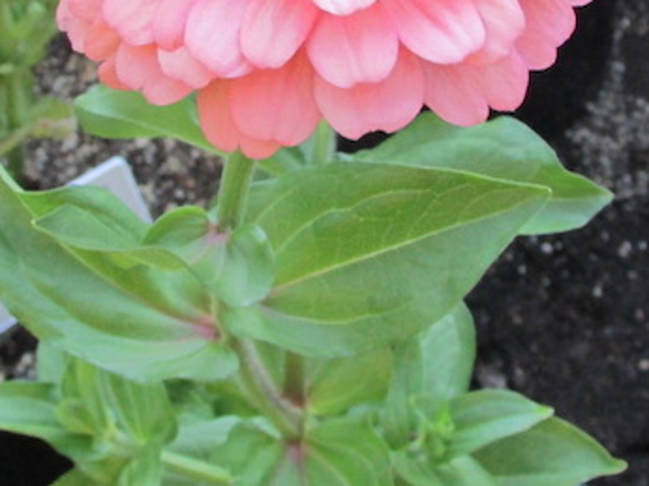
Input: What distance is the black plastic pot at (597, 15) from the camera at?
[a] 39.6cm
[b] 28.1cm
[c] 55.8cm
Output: c
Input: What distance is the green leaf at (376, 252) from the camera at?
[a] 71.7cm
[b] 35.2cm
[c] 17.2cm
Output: b
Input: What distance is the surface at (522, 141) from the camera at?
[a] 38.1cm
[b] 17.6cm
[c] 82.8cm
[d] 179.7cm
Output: a
